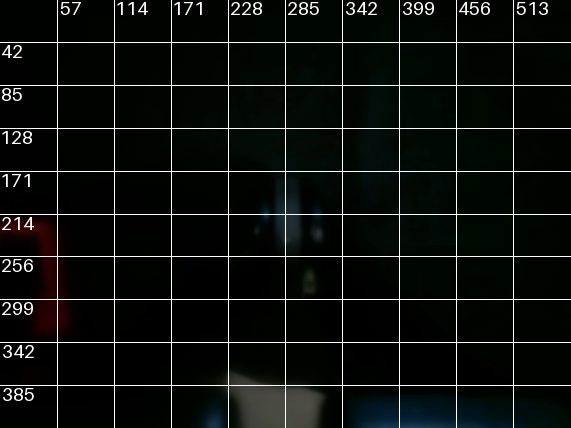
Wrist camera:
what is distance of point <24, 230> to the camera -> about 13.8 cm
